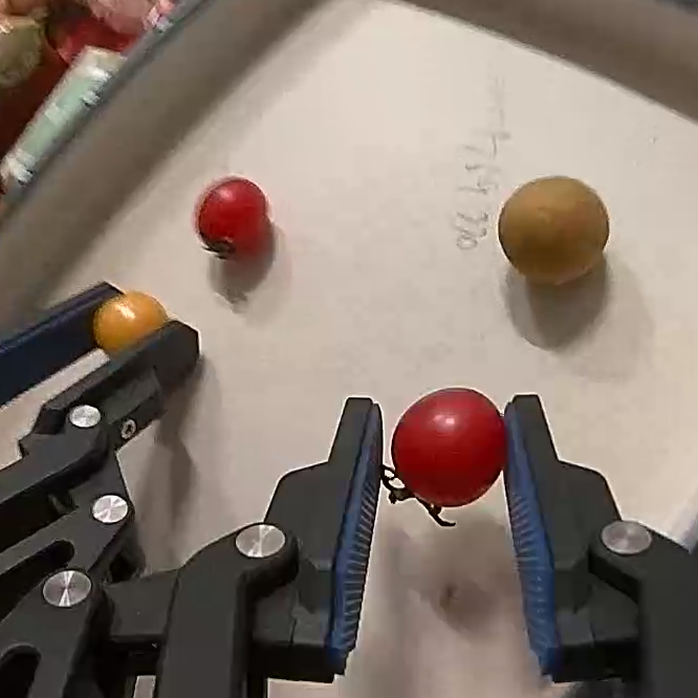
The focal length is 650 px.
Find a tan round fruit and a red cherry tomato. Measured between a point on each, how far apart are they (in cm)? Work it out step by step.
Tan round fruit: at (555, 224), depth ≈ 14.5 cm
Red cherry tomato: at (451, 437), depth ≈ 10.9 cm
Offset across the image ≈ 4.6 cm
Depth offset = 14.5 − 10.9 = 3.6 cm
Distance = √(offset across the image² + depth offset²) = √(4.6² + 3.6²) = 5.8 cm
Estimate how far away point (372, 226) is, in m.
0.180
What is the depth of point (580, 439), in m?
0.144
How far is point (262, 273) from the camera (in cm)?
18.1
